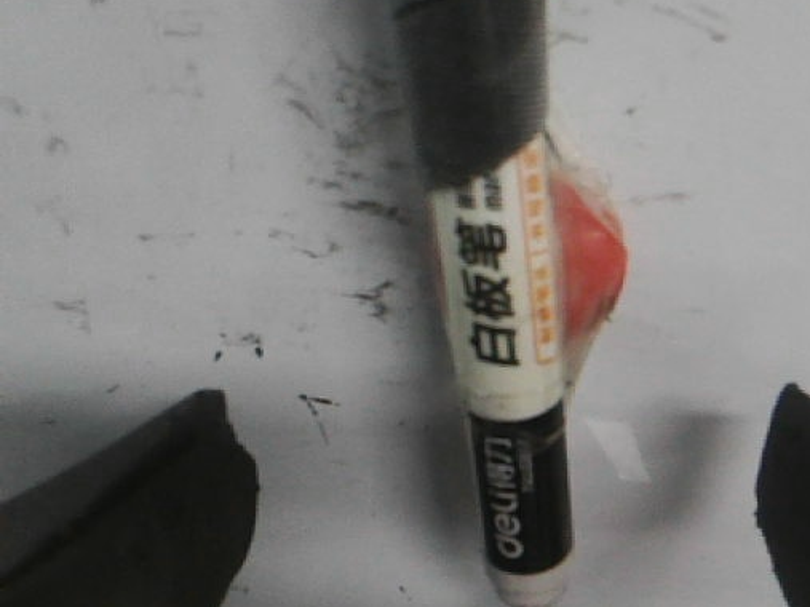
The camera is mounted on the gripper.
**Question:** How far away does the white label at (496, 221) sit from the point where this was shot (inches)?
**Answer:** 3.8 in.

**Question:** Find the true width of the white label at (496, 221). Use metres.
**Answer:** 0.015 m.

